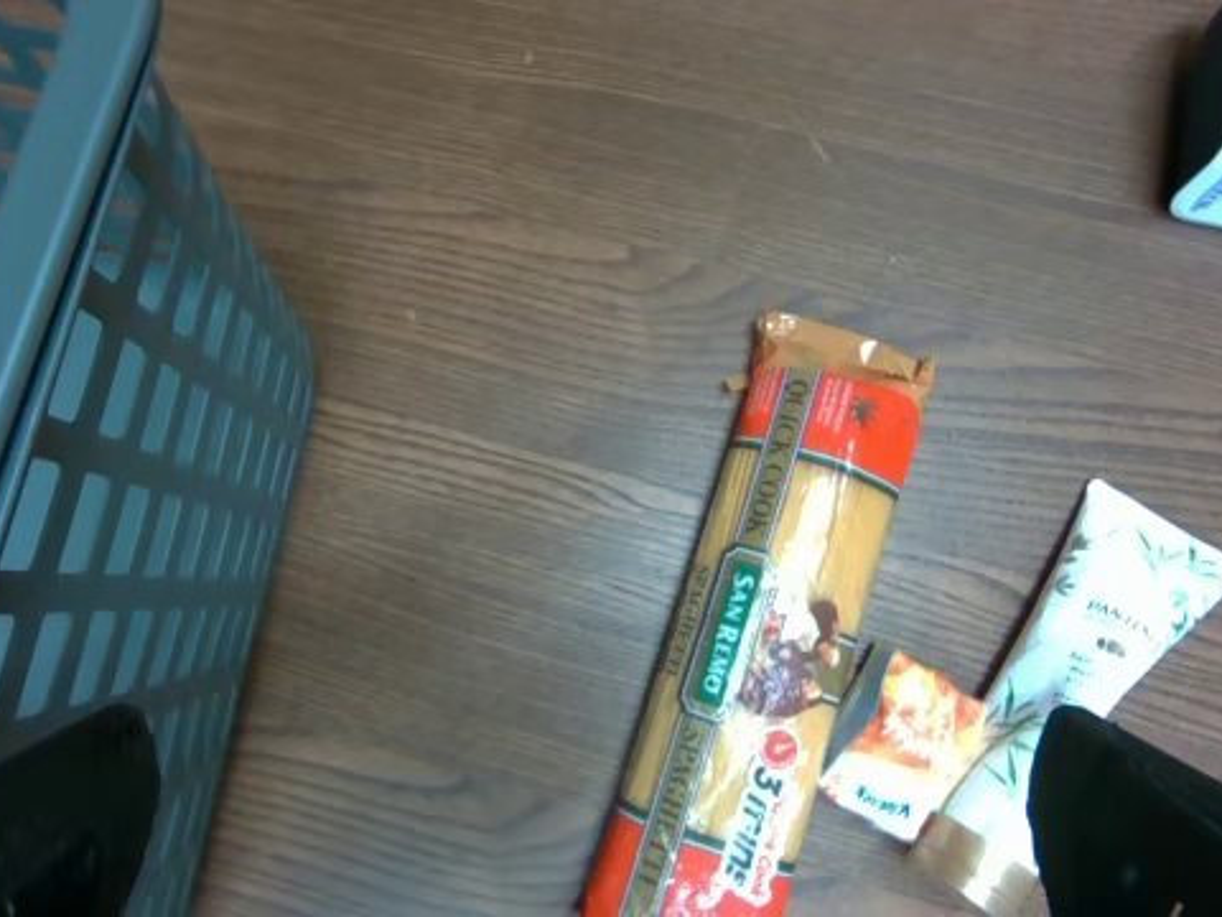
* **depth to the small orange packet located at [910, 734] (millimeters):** 371
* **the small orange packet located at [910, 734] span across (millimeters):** 59
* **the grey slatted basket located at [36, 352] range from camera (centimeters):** 16.0
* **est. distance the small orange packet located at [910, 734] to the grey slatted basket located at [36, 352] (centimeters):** 36.0
